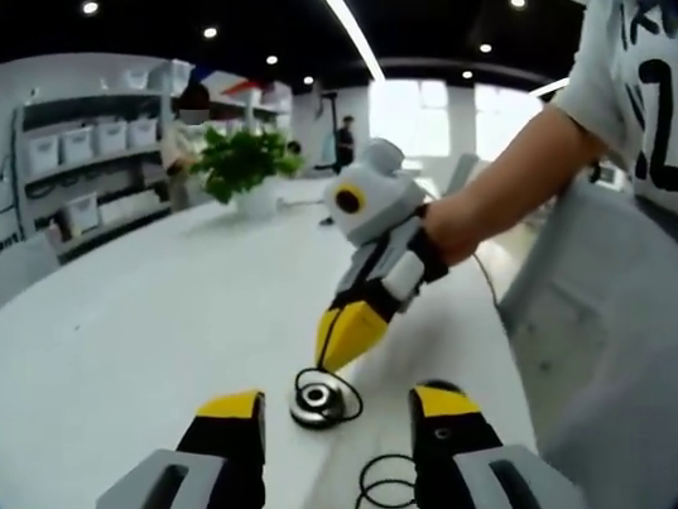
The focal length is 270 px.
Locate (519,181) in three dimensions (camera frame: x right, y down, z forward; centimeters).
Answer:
(18.3, -7.7, 22.0)

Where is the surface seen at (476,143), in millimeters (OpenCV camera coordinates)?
(2372, -1945, 3920)

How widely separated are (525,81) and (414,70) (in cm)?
207.2

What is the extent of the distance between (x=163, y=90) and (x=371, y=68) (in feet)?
11.259

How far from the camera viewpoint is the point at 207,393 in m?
0.193

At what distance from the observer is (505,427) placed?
144 mm

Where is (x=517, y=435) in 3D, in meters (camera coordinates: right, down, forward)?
(0.136, 0.133, 0.134)

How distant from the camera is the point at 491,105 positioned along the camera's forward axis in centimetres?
358.5

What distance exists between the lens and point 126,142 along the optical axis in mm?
1538

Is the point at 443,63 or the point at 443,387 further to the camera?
the point at 443,63

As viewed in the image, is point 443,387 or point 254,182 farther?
point 254,182

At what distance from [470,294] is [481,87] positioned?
4.974m

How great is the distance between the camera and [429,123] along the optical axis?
13.514 feet

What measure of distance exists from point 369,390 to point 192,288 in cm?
32.5

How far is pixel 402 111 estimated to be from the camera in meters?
4.228

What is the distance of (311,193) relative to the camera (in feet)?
3.842

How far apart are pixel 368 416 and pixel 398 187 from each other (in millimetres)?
181

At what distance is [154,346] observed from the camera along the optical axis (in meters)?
0.247

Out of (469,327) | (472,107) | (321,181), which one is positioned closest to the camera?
(469,327)

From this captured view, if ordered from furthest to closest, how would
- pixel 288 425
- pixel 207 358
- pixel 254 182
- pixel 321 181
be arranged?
pixel 321 181 → pixel 254 182 → pixel 207 358 → pixel 288 425

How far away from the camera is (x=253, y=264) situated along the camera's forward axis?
0.463 meters

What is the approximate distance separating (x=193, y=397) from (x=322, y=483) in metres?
0.136

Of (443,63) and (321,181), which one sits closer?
(321,181)
